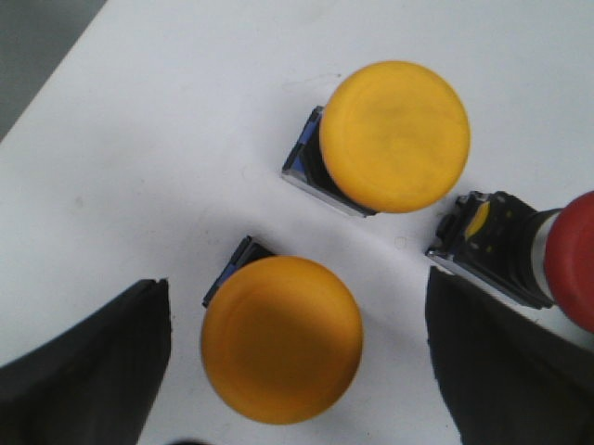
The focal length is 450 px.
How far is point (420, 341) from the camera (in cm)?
18.8
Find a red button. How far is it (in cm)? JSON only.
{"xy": [570, 241], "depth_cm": 11.7}
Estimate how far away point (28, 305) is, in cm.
17.0
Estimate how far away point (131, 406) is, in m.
0.094
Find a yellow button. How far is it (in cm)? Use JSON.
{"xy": [394, 130], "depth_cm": 11.2}
